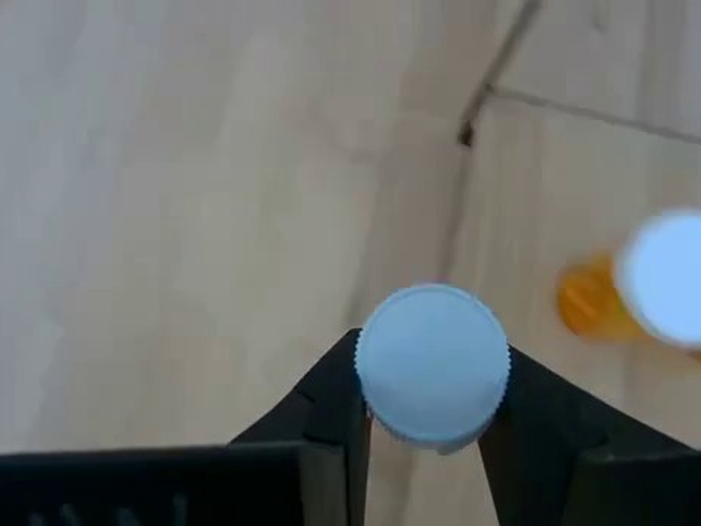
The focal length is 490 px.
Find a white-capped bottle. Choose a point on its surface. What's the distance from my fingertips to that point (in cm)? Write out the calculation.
Where the fingertips would meet: pixel (423, 359), depth ≈ 11.0 cm
White-capped bottle: pixel (432, 364), depth ≈ 8.2 cm
Ahead = object depth − fingertip depth = 8.2 − 11.0 = -2.8 cm
Right of the fingertips ≈ -0.1 cm
Down from the fingertips ≈ -0.4 cm
Total distance = √(ahead² + right² + down²) = √((-2.8)² + (-0.1)² + (-0.4)²) = 2.8 cm
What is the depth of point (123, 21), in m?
0.281
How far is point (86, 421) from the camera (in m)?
0.244
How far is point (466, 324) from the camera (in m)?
0.084
